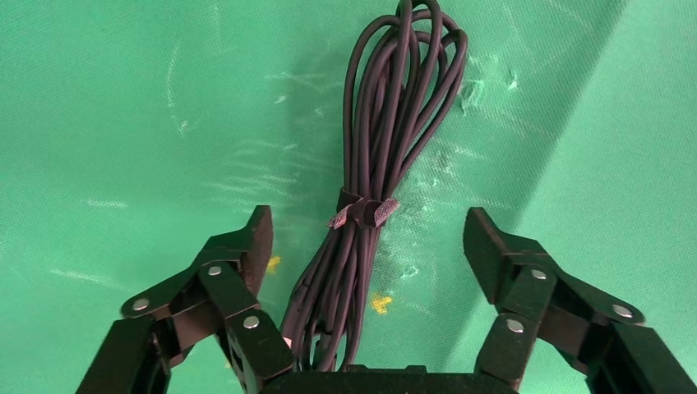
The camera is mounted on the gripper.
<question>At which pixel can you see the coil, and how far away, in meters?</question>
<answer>(386, 123), 0.148m</answer>
